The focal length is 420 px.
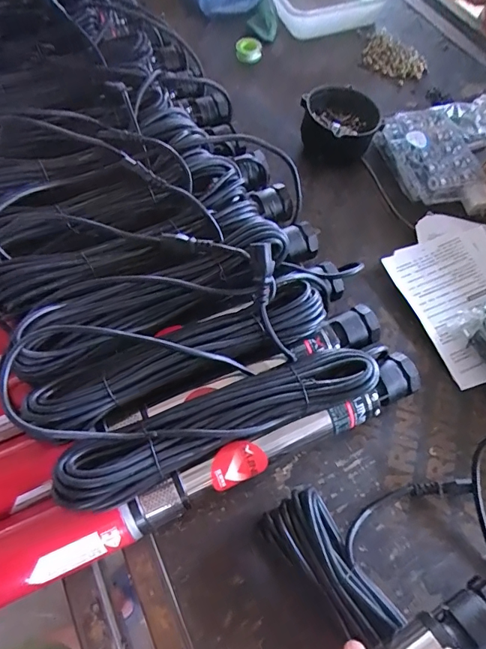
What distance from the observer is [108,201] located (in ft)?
1.837

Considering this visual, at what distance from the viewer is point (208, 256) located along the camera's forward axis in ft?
1.672

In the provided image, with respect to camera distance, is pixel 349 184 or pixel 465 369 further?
pixel 349 184

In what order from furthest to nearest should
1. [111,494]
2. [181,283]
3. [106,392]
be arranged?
[181,283]
[106,392]
[111,494]

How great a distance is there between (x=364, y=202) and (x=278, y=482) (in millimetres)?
461

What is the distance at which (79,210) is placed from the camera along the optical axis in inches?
21.67

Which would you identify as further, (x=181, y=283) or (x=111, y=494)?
(x=181, y=283)

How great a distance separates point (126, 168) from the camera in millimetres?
560

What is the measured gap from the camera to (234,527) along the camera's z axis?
19.29 inches

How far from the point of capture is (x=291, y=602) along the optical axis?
45.2 centimetres

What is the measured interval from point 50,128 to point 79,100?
0.393 ft

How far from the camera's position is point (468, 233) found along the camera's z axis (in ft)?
2.147

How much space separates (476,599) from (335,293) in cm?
37.1

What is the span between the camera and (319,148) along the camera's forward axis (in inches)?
28.95

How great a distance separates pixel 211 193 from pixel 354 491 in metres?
0.418

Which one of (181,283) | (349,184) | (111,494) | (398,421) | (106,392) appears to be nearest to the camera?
(111,494)

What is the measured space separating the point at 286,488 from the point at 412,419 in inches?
7.35

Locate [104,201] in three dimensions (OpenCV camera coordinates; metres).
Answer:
(-0.182, -0.161, 0.558)

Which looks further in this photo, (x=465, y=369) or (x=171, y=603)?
(x=465, y=369)

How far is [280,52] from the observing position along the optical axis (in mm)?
952

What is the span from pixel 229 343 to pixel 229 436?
103mm

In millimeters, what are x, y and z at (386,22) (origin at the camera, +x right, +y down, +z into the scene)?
(347, -729, 1034)

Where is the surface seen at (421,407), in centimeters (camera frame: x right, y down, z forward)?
(23.5, 10.9, 55.5)
